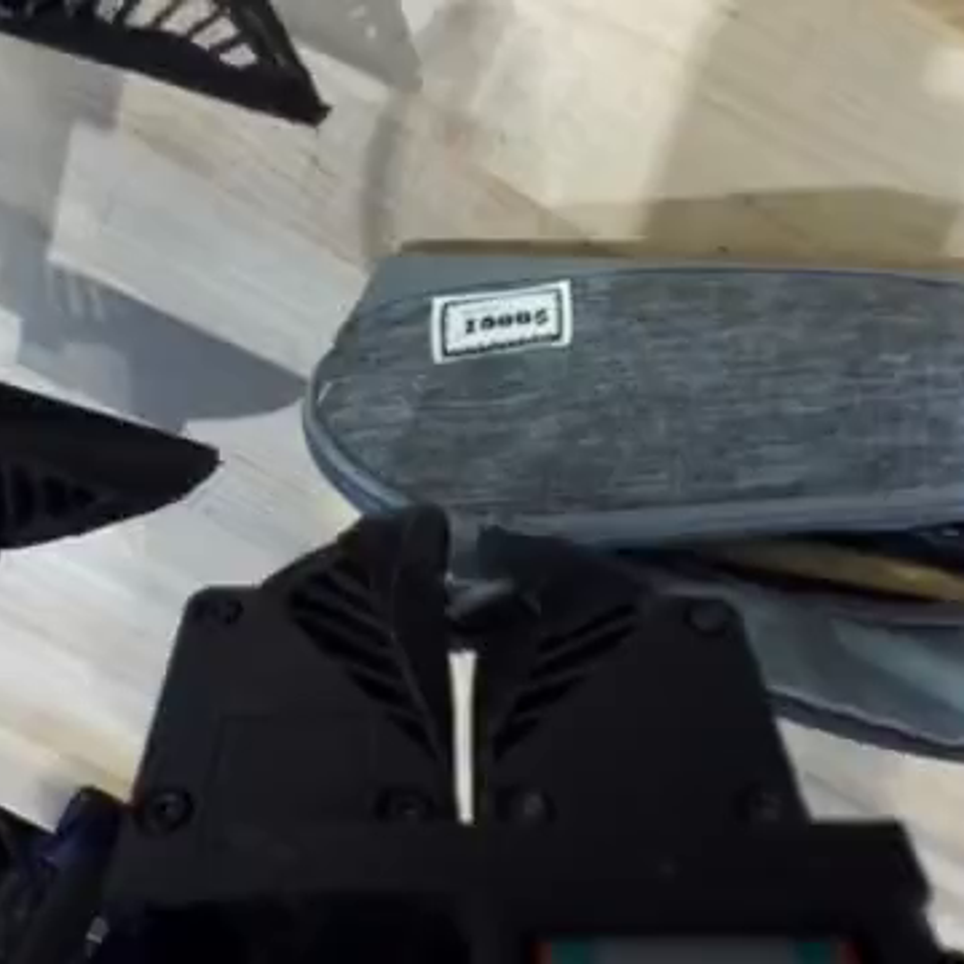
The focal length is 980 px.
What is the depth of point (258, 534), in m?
0.356
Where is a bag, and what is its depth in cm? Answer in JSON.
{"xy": [662, 411], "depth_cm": 23.2}
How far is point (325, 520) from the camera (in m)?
0.349
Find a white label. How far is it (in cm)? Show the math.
Pixel: (488, 322)
Edge pixels: (433, 330), (571, 313)
Size in pixels = √((571 − 433)² + (330 − 313)²) = 139 px
Actual size ≈ 3.6 cm
Distance from the camera = focal length × actual size / size in pixels = 980 × 3.6 / 139 = 25.4 cm
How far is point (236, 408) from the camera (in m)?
0.334
